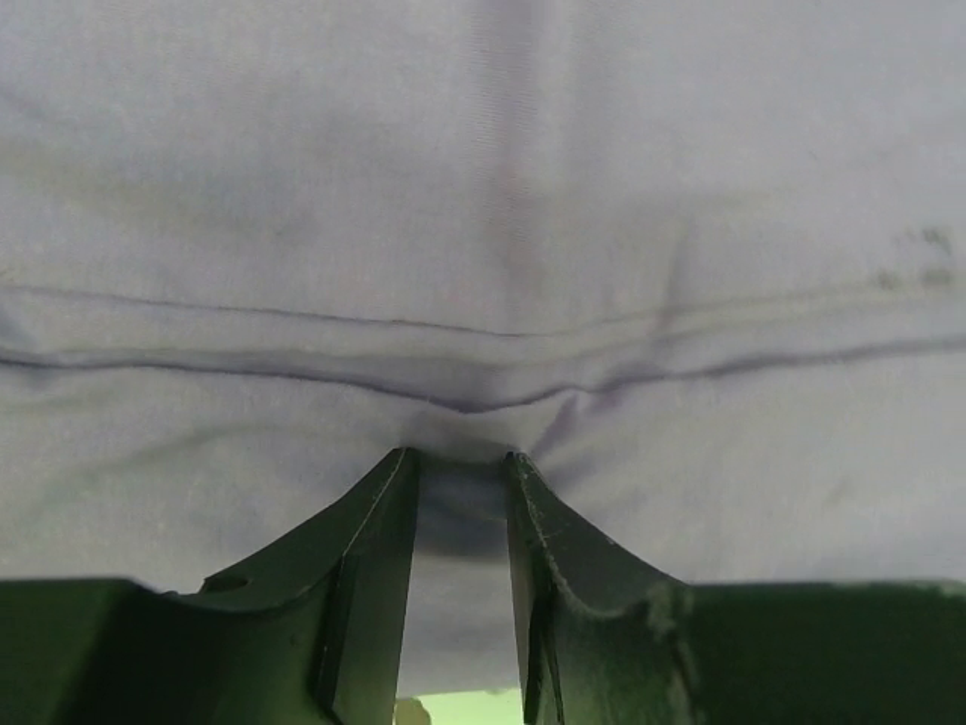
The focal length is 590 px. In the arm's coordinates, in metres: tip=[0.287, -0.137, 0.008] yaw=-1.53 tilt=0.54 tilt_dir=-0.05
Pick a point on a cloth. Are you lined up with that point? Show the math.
Cloth: at (639, 245)
Going straight down, the gripper lands at: (460, 464)
Error right in the picture: about 0.041 m
Error up in the picture: about 0.054 m
Picture right, in the arm's axes = (cos(yaw), sin(yaw)) = (cos(-1.53), sin(-1.53)) = (0.041, -0.999)
Picture up, in the arm's axes = (-sin(yaw), cos(yaw)) = (0.999, 0.041)
Move = error right * picture right + error up * picture up = 0.041 * (0.041, -0.999) + 0.054 * (0.999, 0.041) = (0.056, -0.039) m
New position = tip + move = (0.287, -0.137) + (0.056, -0.039) = (0.343, -0.176) m
Distance to move = sqrt(0.056^2 + (-0.039)^2) = 0.068 m
Lined up (within 0.02 m)? 0.068 >= 0.02, so no
